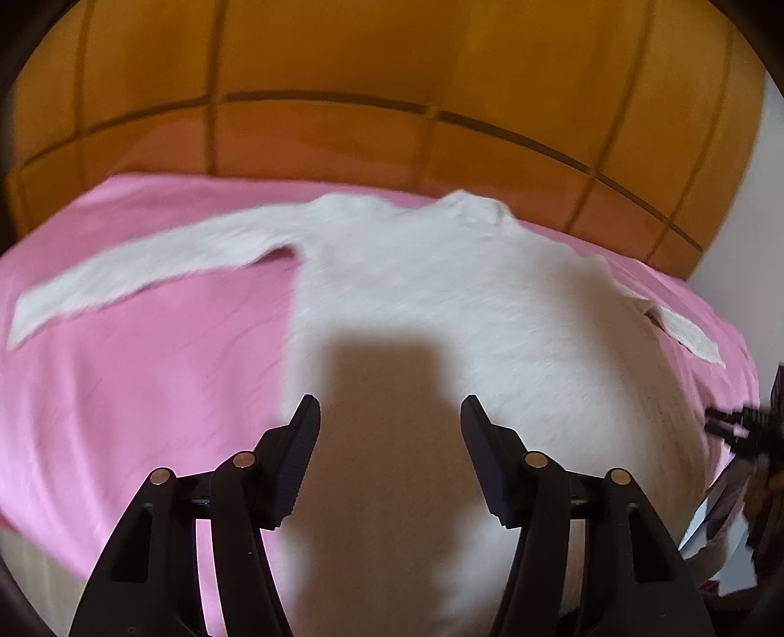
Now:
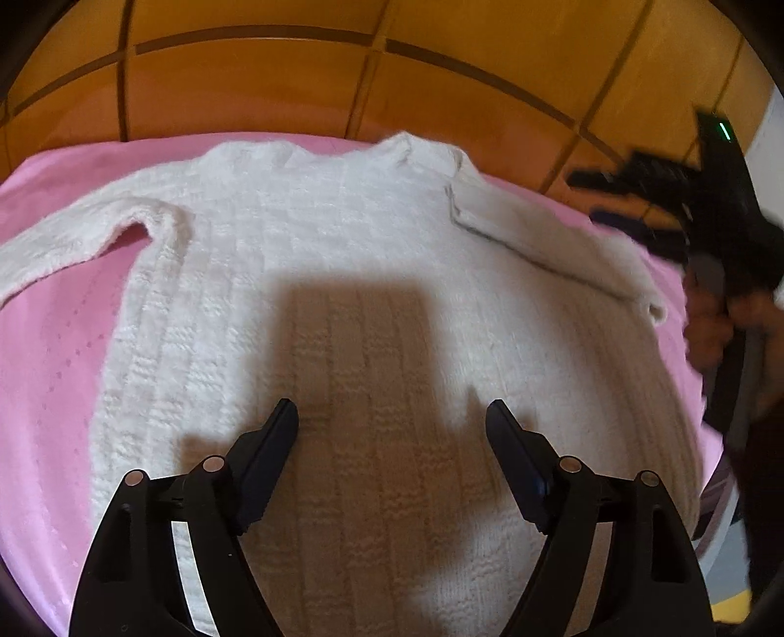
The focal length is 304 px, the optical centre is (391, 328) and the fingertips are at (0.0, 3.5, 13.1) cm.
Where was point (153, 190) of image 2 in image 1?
[284, 225]
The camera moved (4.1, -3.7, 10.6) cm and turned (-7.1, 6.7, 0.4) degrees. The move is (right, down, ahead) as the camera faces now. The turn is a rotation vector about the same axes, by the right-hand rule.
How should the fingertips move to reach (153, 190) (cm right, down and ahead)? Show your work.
In image 1: (284, 225)
Lens distortion: too large to triangulate
Depth ~ 18.3 cm
Right of the camera ~ -20.8 cm
Down from the camera ~ -12.0 cm
Offset = (right, down, depth) - fingertips = (-20.8, -12.0, 18.3) - (0.0, 3.5, 13.1) = (-20.8, -15.5, 5.2) cm
Would closing now pinch that exact spot? no
